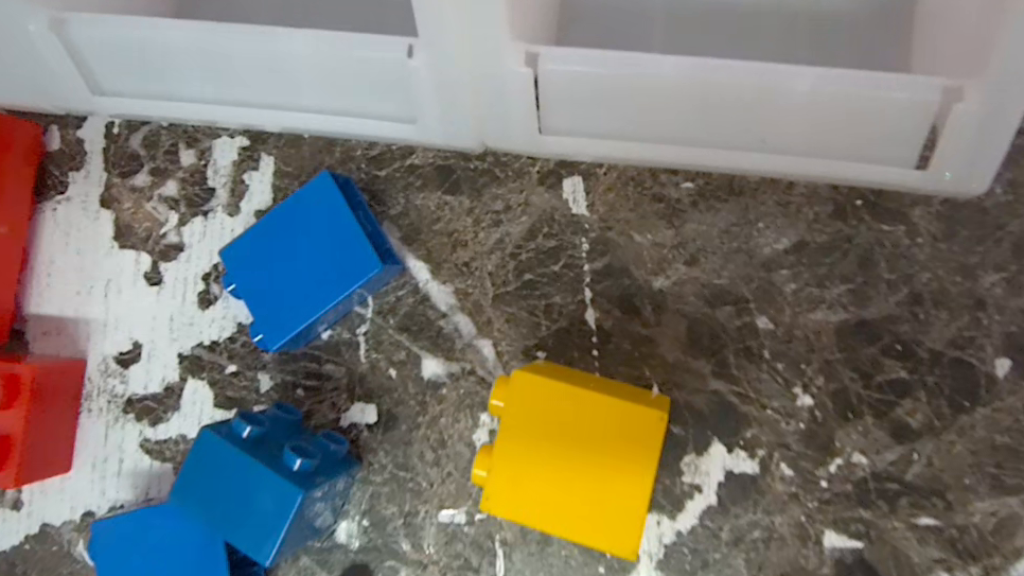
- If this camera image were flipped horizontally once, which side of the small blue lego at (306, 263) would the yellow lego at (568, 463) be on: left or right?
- left
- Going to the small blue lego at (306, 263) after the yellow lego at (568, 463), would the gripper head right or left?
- left
